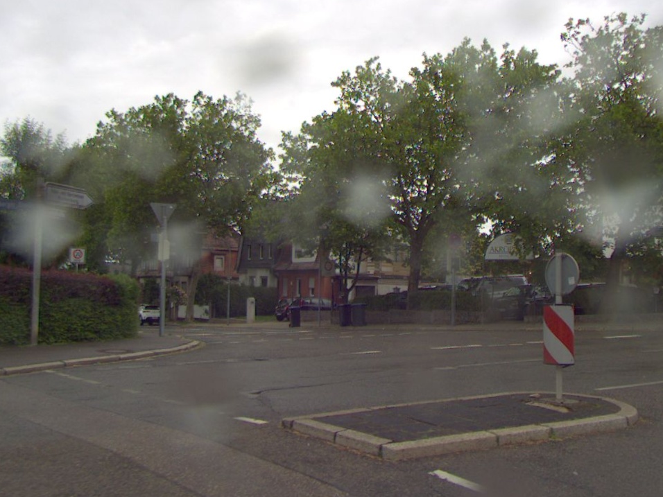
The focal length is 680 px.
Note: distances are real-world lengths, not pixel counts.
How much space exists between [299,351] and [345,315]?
18.7 meters

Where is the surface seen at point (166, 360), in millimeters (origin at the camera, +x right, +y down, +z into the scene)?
(-3163, 2055, 12961)

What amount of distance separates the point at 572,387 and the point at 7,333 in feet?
38.5

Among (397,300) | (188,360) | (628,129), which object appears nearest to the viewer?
(188,360)

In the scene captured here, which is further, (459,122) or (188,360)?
(459,122)

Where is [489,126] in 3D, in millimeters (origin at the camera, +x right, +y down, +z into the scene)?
(6387, -4761, 27823)

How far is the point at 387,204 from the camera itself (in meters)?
36.2

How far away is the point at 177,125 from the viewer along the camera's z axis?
44598 mm

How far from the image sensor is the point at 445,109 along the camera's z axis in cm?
3039

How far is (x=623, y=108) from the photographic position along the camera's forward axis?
24122mm

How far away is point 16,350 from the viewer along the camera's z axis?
47.2ft

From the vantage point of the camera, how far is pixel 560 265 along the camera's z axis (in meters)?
26.9

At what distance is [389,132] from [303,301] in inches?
619

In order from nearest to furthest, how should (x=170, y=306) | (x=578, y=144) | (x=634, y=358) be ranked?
(x=634, y=358) → (x=578, y=144) → (x=170, y=306)

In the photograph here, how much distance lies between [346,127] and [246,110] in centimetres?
2317

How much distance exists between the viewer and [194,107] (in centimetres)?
4813

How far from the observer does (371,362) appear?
1228 centimetres

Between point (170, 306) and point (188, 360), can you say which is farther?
point (170, 306)

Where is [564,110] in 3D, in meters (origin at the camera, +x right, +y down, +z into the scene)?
(8.16, -4.65, 24.14)

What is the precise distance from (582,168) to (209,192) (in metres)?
32.7

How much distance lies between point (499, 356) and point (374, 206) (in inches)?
942

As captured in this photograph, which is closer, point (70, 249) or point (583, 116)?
point (583, 116)

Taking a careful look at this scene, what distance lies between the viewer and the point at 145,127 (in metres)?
45.6
